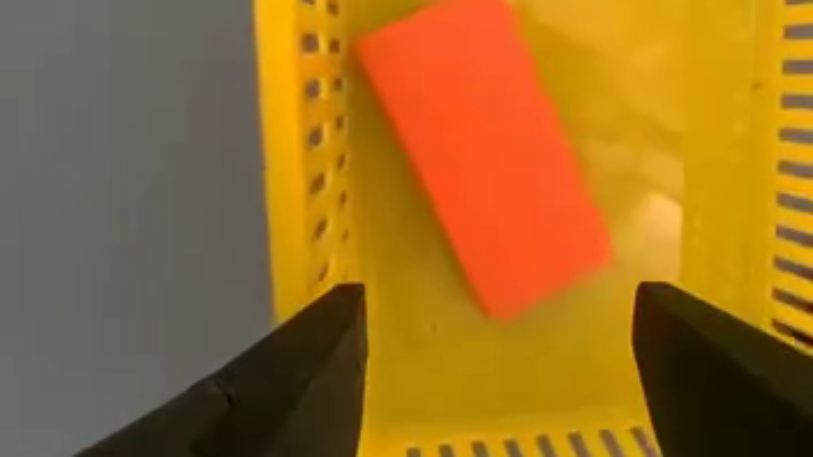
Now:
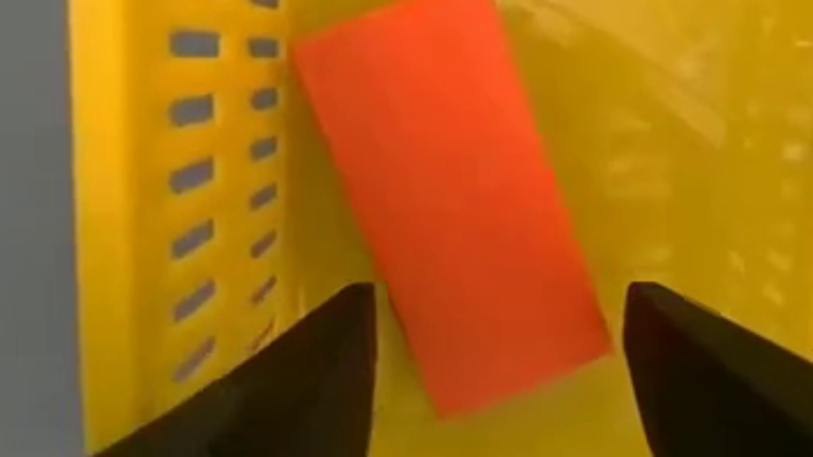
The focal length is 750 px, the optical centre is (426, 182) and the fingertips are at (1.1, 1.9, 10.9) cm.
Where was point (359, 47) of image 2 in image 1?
[409, 39]
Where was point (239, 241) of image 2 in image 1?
[336, 188]
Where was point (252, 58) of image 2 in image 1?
[331, 53]
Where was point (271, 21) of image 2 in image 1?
[336, 24]
